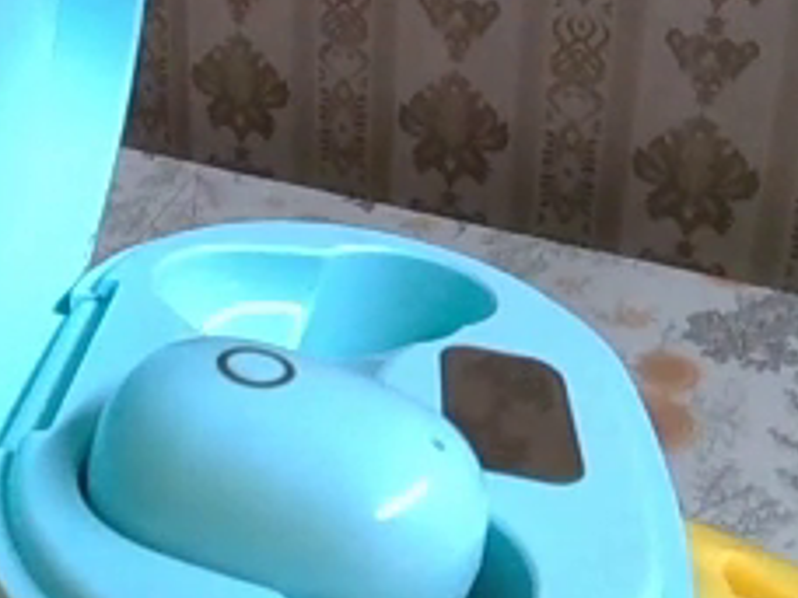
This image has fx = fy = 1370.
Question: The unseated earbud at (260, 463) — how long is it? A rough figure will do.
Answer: 2 cm.

